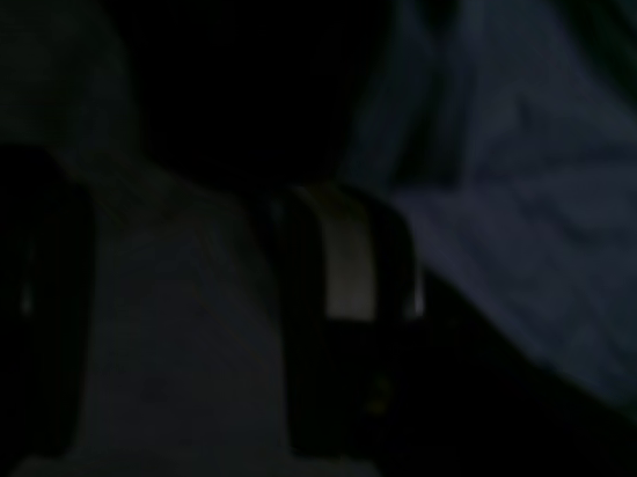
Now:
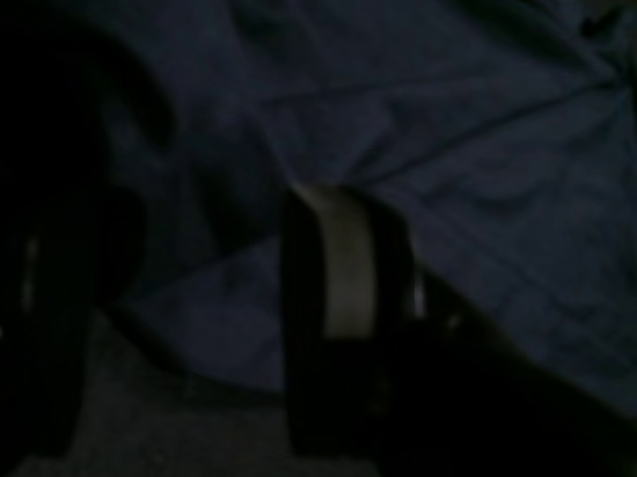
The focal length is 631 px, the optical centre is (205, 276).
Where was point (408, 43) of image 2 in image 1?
[533, 54]
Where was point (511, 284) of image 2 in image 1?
[578, 311]
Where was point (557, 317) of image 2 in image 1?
[609, 356]
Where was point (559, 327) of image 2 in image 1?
[609, 365]
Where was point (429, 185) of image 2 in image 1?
[528, 194]
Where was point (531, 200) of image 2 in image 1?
[605, 238]
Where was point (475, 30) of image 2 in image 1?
[588, 62]
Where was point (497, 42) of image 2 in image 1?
[603, 79]
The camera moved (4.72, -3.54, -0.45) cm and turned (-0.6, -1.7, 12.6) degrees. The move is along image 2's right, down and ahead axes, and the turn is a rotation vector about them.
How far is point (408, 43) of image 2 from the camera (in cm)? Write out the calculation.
In image 1: (533, 54)
Lens distortion: small
Corrected for the turn = (533, 54) rotated by (0.6, 1.7, -12.6) degrees = (500, -26)
Shift in x = 500 - 408 = 92 px
Pixels from centre = 500 - 205 = 295 px
Depth = (focal length * move right - pixels from centre * move ahead) / shift = (631 * 4.72 - 295 * (-0.45)) / 92 = (2978.32 - (-132.75)) / 92 = 3111.07 / 92 = 33.8 cm
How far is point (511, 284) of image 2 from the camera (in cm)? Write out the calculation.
In image 1: (578, 311)
Lens distortion: small
Corrected for the turn = (578, 311) rotated by (0.6, 1.7, -12.6) degrees = (602, 219)
Shift in x = 602 - 511 = 91 px
Pixels from centre = 602 - 205 = 397 px
Depth = (focal length * move right - pixels from centre * move ahead) / shift = (631 * 4.72 - 397 * (-0.45)) / 91 = (2978.32 - (-178.65)) / 91 = 3156.97 / 91 = 34.7 cm
